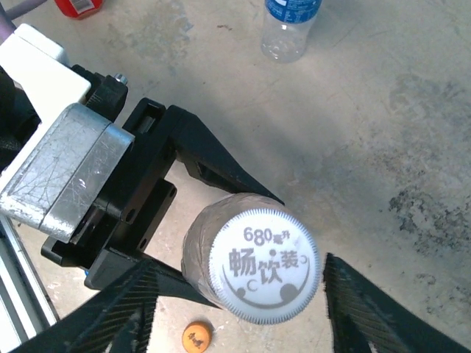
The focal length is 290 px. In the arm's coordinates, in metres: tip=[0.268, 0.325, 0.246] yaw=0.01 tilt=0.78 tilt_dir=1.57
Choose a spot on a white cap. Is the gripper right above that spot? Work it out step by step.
White cap: at (265, 274)
Going straight down, the gripper lands at: (240, 273)
Gap right in the picture ≈ 0.007 m
Gap up in the picture ≈ 0.001 m
Picture right, in the arm's axes = (cos(yaw), sin(yaw)) = (cos(0.01), sin(0.01)) = (1.000, 0.010)
Picture up, in the arm's axes = (-sin(yaw), cos(yaw)) = (-0.010, 1.000)
Move = gap right × picture right + gap up × picture up = 0.007 × (1.000, 0.010) + 0.001 × (-0.010, 1.000) = (0.007, 0.001) m
Target = tip + move = (0.268, 0.325) + (0.007, 0.001) = (0.275, 0.326) m
Length of the move = √(0.007² + 0.001²) = 0.007 m
Lined up (within 0.02 m)? 0.007 < 0.02, so yes
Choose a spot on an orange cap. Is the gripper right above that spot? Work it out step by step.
Orange cap: at (196, 336)
Going straight down, the gripper lands at: (240, 273)
Gap right in the picture ≈ -0.046 m
Gap up in the picture ≈ -0.070 m
Picture right, in the arm's axes = (cos(yaw), sin(yaw)) = (cos(0.01), sin(0.01)) = (1.000, 0.010)
Picture up, in the arm's axes = (-sin(yaw), cos(yaw)) = (-0.010, 1.000)
Move = gap right × picture right + gap up × picture up = -0.046 × (1.000, 0.010) + (-0.070) × (-0.010, 1.000) = (-0.045, -0.070) m
Target = tip + move = (0.268, 0.325) + (-0.045, -0.070) = (0.223, 0.255) m
Length of the move = √((-0.045)² + (-0.070)²) = 0.083 m
Lined up (within 0.02 m)? 0.083 ≥ 0.02, so no
